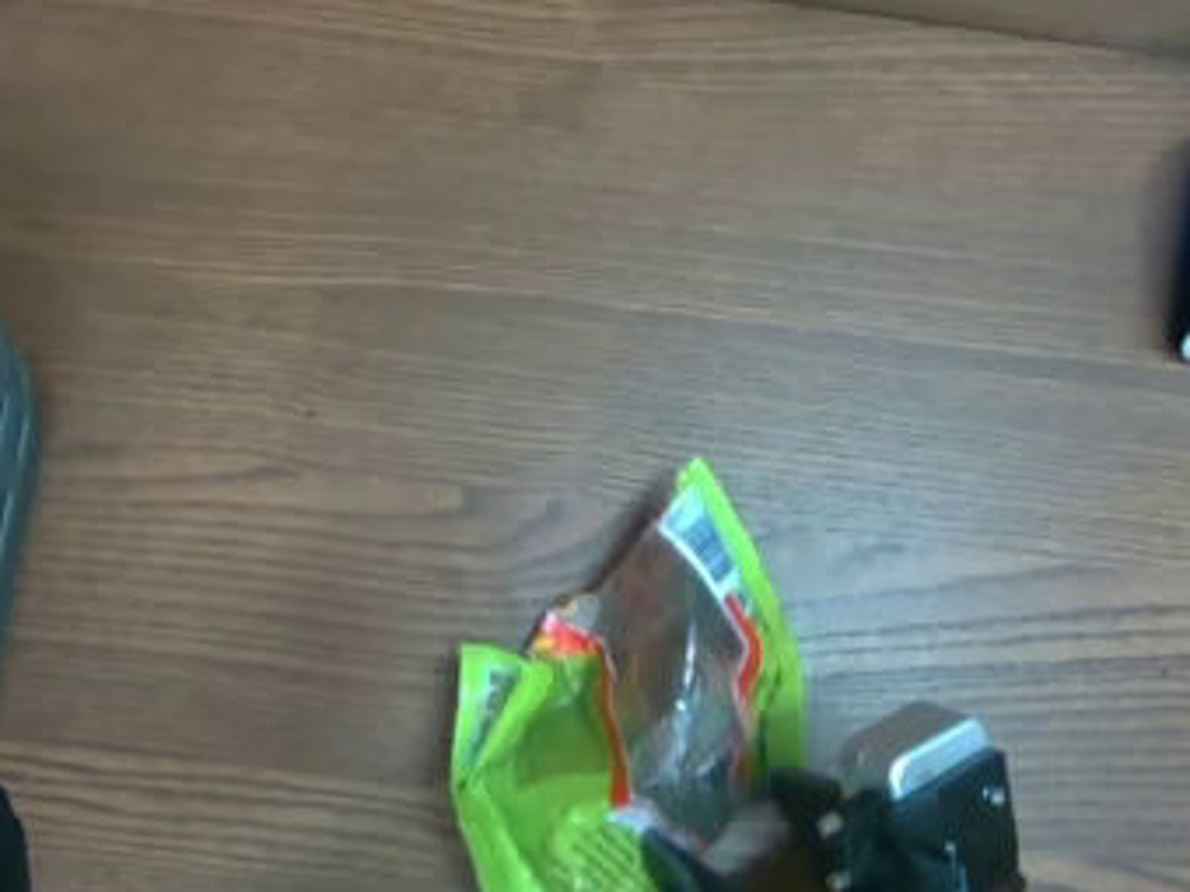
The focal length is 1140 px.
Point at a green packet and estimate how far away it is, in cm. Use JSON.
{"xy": [628, 725], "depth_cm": 41.5}
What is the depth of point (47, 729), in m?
0.451
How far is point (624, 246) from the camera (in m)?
0.514
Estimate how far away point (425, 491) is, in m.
0.482
